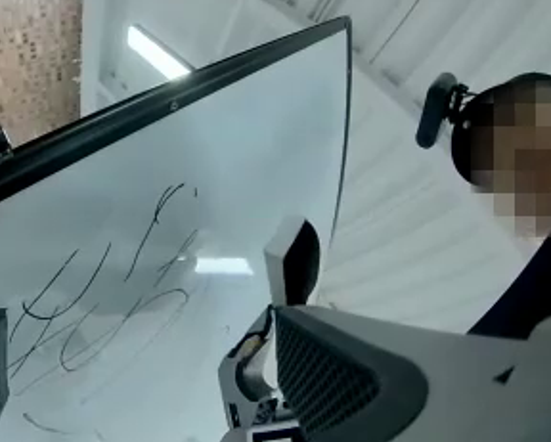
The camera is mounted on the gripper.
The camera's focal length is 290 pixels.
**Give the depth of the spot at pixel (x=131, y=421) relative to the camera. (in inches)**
Approx. 11.9 in.

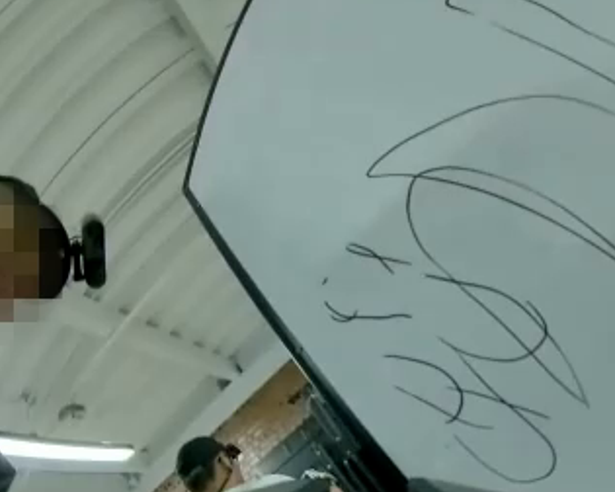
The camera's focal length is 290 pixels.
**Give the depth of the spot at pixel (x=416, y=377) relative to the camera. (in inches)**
Approx. 7.1 in.

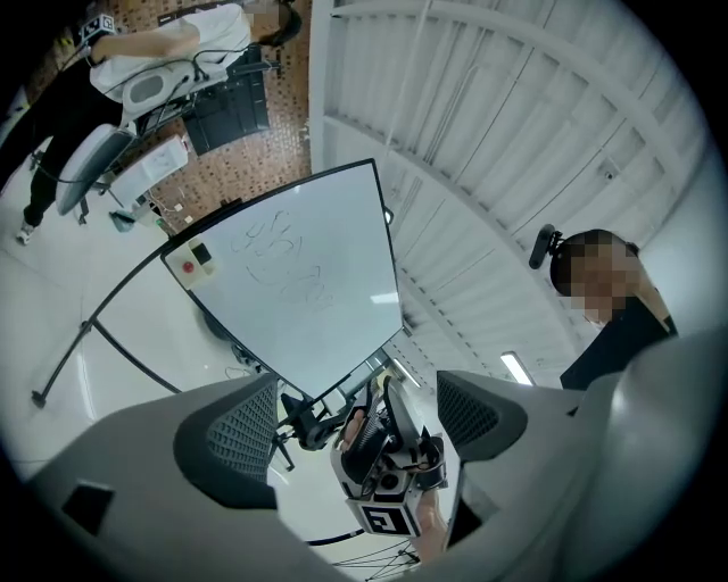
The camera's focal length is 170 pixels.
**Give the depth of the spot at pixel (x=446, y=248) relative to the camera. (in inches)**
Approx. 78.4 in.

